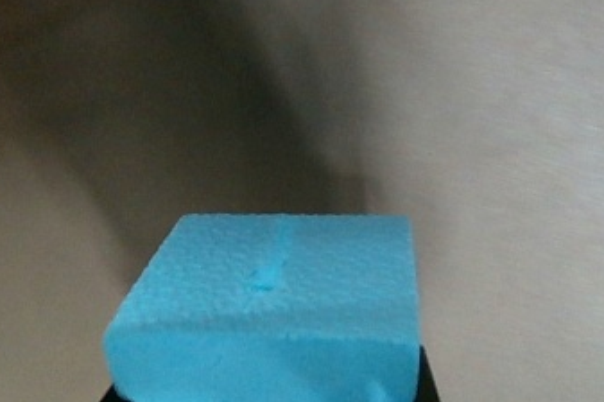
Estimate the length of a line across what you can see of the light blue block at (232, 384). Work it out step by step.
True span ≈ 5.4 cm
Endpoints: (115, 384), (414, 384)
Span in the image = 414 - 115 = 299 px
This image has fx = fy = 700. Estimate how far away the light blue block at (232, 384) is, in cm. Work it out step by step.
Distance from the camera = focal length × true span / span in the image = 700 × 5.4 / 299 = 12.6 cm
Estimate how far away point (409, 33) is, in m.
0.196
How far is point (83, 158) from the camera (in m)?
0.212
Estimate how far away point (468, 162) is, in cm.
19.9
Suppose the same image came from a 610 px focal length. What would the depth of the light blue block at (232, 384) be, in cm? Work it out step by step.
Distance from the camera = focal length × true span / span in the image = 610 × 5.4 / 299 = 11.0 cm
